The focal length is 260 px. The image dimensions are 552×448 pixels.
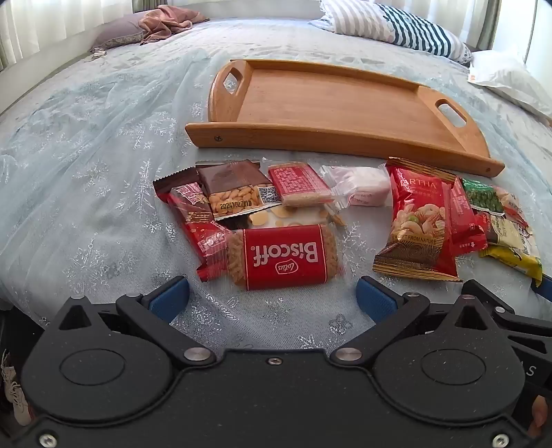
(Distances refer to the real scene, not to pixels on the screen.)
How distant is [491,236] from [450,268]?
0.061 metres

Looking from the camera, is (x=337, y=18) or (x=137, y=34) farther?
(x=337, y=18)

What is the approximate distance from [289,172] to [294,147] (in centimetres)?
4.9

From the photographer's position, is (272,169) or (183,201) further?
(272,169)

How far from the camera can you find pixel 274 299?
0.461 feet

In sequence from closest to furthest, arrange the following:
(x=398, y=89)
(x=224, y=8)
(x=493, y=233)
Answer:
(x=493, y=233) → (x=398, y=89) → (x=224, y=8)

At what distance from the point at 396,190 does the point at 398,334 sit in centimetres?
12.7

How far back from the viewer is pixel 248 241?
14.7cm

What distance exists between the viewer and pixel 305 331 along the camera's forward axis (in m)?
0.130

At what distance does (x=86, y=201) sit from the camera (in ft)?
0.596

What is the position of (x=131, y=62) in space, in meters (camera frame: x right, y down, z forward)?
(-0.382, -0.409, 0.511)

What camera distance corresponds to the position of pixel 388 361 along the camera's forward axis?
54mm

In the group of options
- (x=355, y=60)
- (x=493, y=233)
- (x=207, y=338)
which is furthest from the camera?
(x=355, y=60)

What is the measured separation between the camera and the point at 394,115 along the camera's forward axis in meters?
0.303

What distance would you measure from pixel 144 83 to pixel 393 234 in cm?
43.2

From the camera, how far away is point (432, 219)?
0.467ft

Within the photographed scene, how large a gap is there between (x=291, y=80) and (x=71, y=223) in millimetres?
346

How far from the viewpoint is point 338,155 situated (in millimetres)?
235

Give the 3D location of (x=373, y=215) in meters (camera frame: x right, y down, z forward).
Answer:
(0.073, -0.002, 0.184)

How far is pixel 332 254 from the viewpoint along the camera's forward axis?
15.2cm

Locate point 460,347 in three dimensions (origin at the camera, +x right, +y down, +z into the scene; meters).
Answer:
(0.052, 0.037, 0.052)

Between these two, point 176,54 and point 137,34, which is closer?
point 176,54

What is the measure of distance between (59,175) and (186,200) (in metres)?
0.175
